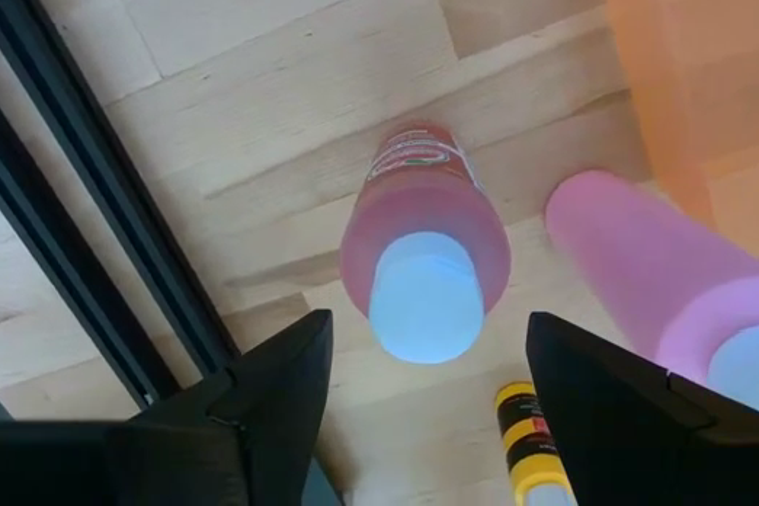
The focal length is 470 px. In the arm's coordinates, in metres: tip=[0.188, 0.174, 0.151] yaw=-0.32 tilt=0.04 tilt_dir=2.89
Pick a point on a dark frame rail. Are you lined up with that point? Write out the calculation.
Dark frame rail: pixel (108, 199)
Spot straight below the gripper: (428, 328)
Offset right in the image ≈ -0.170 m
Offset up in the image ≈ -0.007 m (as if seen from straight overhead; perspective puts the point's pixel above the landing spot)
Image right, in the arm's axes = (cos(yaw), sin(yaw)) = (cos(-0.32), sin(-0.32)) = (0.949, -0.315)
Image up, in the arm's axes = (-sin(yaw), cos(yaw)) = (0.315, 0.949)
Move = offset right * image right + offset up * image up = -0.170 * (0.949, -0.315) + (-0.007) * (0.315, 0.949) = (-0.164, 0.047) m
Target = tip + move = (0.188, 0.174) + (-0.164, 0.047) = (0.024, 0.221) m
Length of the move = sqrt((-0.164)^2 + 0.047^2) = 0.171 m
Lined up (within 0.02 m)? 0.171 >= 0.02, so no
